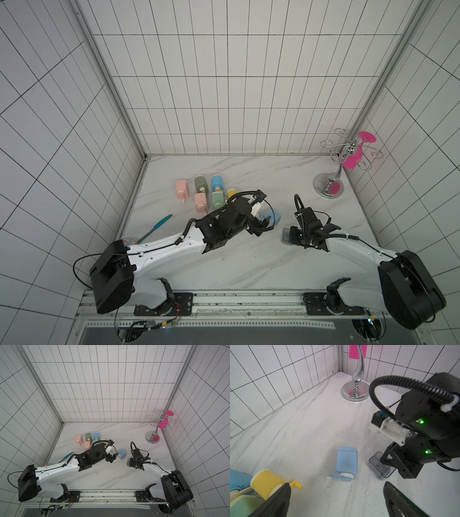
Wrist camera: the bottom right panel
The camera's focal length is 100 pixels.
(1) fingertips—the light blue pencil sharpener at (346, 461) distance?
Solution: 137 millimeters
